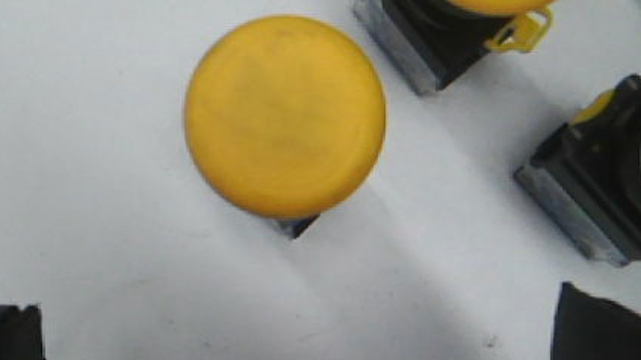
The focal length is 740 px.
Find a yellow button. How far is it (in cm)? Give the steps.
Position in the image: (284, 100)
Edge pixels: (284, 17), (284, 218)
Span in the image = 218 − 17 = 201 px
Physical span ≈ 3.8 cm
Distance from the camera = focal length × physical span ÷ span in the image = 740 × 3.8 ÷ 201 = 14.0 cm
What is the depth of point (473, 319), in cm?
20.8
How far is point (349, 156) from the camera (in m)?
0.136
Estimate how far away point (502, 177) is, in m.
0.213
